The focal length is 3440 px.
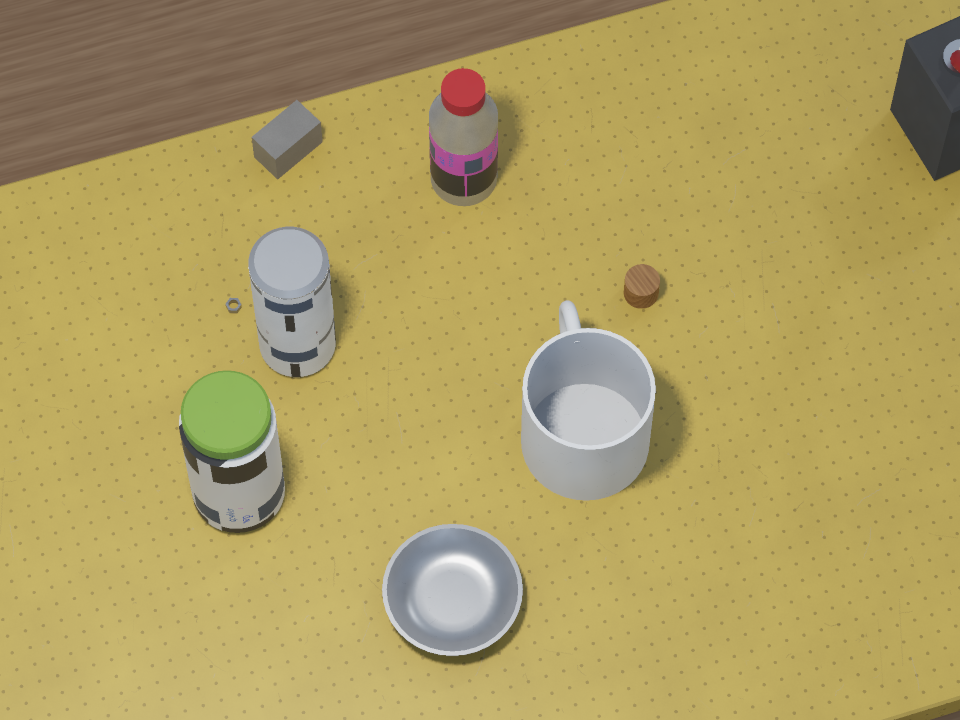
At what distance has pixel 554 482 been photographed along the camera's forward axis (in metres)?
2.326

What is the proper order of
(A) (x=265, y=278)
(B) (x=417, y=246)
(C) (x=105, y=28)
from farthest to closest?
(C) (x=105, y=28) > (B) (x=417, y=246) > (A) (x=265, y=278)

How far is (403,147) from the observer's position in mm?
2452

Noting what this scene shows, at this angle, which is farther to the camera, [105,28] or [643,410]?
[105,28]

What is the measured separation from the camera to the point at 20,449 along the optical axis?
92.72 inches

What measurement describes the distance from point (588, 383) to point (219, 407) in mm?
288

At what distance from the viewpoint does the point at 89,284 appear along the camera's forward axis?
2.407m

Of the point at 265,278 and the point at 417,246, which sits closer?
the point at 265,278

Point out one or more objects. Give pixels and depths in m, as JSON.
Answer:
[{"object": "bowl", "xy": [452, 589], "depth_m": 2.309}, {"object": "jar", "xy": [232, 451], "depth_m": 2.204}]

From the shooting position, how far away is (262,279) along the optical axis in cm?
226.0

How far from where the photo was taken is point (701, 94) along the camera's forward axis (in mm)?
2470

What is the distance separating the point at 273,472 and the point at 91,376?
0.182 m

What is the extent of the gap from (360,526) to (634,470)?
18.9 centimetres

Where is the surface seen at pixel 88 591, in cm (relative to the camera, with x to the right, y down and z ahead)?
(-26.3, 15.5, 231.2)

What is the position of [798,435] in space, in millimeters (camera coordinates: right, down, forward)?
(218, 52, 2360)

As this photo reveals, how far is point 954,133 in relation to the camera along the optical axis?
7.811 ft

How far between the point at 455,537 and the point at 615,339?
0.172 metres

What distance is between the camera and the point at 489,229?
2.425 metres
